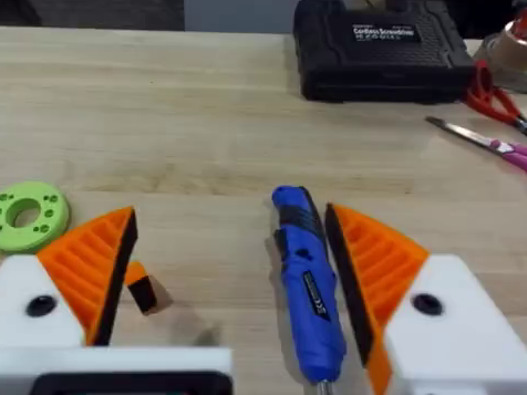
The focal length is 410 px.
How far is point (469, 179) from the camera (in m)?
0.509
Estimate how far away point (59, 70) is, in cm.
60.5
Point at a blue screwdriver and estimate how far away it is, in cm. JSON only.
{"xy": [309, 286], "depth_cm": 38.5}
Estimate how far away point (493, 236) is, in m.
0.467
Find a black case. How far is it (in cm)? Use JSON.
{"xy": [383, 47], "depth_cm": 55.3}
